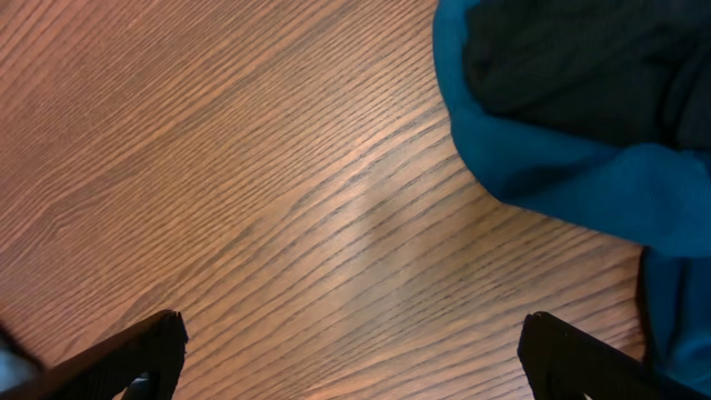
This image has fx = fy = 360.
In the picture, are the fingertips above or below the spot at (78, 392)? above
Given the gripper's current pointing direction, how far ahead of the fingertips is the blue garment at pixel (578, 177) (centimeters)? 8.4 centimeters
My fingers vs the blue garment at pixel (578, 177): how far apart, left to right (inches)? right by 4.1 inches
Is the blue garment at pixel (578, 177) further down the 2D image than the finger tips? no
